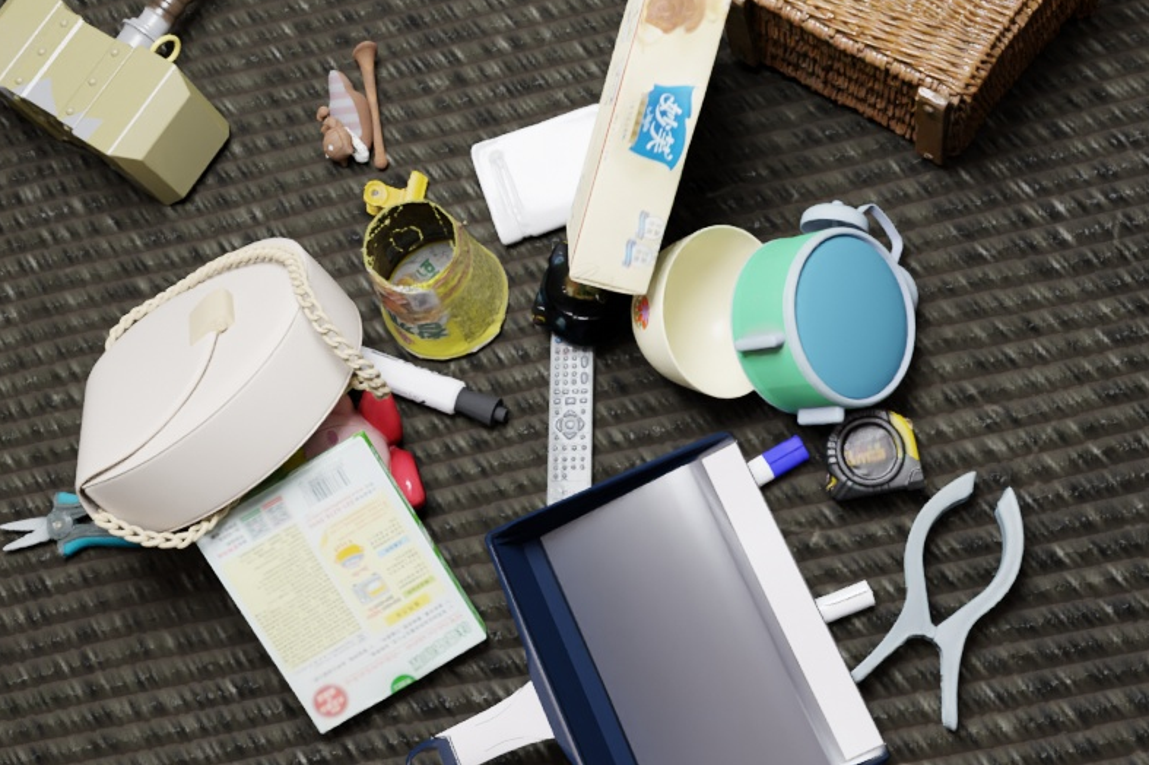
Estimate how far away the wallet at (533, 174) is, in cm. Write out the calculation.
Edge pixels: (470, 154), (598, 110)
Real span ≈ 10.3 cm
Apparent span = √((598 − 470)² + (154 − 110)²) = 135 px
Focal length ≈ 1340 px
Depth = focal length × real span / apparent span = 1340 × 10.3 / 135 = 102.2 cm
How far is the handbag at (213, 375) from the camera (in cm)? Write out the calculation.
Edge pixels: (76, 494), (341, 287)
Real span ≈ 23.5 cm
Apparent span = √((341 − 76)² + (494 − 287)²) = 336 px
Depth = focal length × real span / apparent span = 1340 × 23.5 / 336 = 93.7 cm
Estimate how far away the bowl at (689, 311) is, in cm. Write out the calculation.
Edge pixels: (711, 225), (712, 397)
Real span ≈ 12.1 cm
Apparent span = √((712 − 711)² + (397 − 225)²) = 172 px
Depth = focal length × real span / apparent span = 1340 × 12.1 / 172 = 94.3 cm
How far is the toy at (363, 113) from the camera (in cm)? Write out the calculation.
Edge pixels: (363, 41), (377, 169)
Real span ≈ 10.3 cm
Apparent span = √((377 − 363)² + (169 − 41)²) = 129 px
Depth = focal length × real span / apparent span = 1340 × 10.3 / 129 = 107.0 cm
